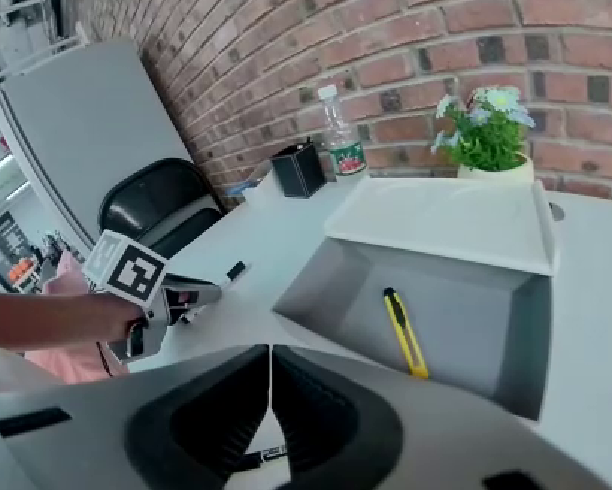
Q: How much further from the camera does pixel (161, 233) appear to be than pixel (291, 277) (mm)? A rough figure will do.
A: 365 mm
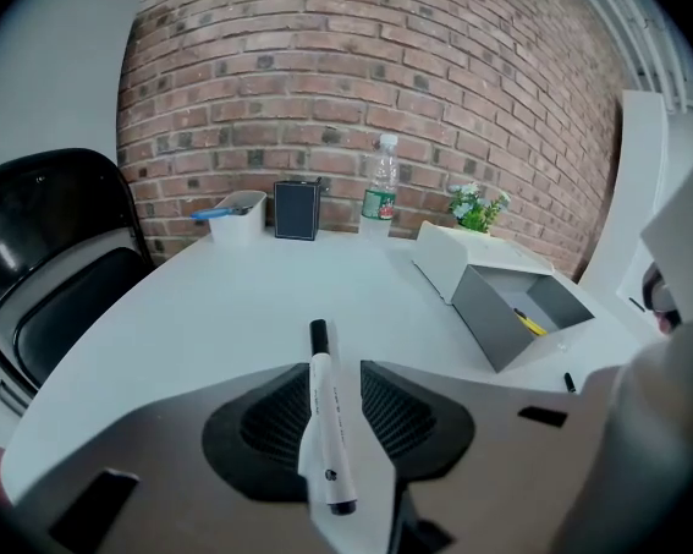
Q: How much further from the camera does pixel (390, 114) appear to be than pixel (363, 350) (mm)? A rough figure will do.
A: 164 mm
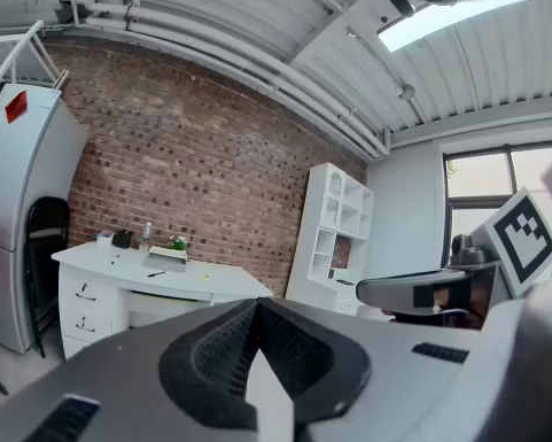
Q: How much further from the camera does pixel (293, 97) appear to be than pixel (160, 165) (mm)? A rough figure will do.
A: 511 mm
